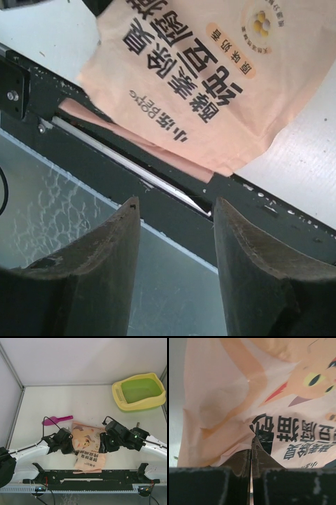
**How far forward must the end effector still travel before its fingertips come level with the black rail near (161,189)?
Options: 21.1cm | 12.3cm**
12.3cm

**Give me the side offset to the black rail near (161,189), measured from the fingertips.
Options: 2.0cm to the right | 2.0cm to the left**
2.0cm to the left

